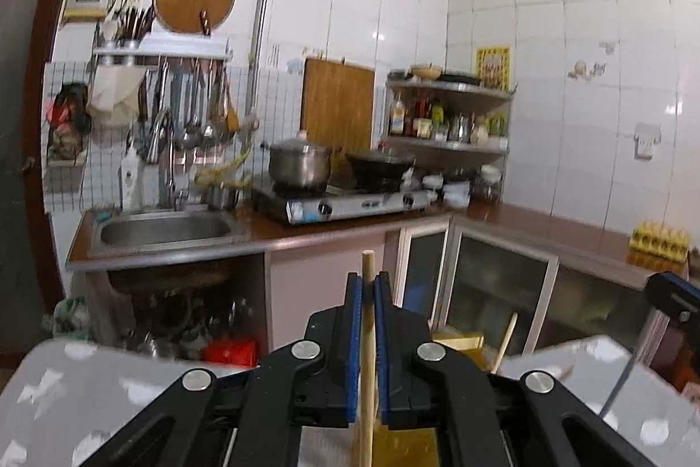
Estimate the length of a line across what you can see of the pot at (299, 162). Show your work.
Physical size ≈ 23.2 cm
Edges: (269, 160), (329, 160)
Size in pixels = 329 − 269 = 60 px
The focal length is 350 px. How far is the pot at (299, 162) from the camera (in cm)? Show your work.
Distance = focal length × physical size / size in pixels = 350 × 23.2 / 60 = 135.3 cm
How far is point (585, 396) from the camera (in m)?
0.402
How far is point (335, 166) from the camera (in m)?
1.752
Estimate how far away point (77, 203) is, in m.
1.049
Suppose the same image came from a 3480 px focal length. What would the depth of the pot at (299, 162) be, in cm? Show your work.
Distance = focal length × physical size / size in pixels = 3480 × 23.2 / 60 = 1345.6 cm
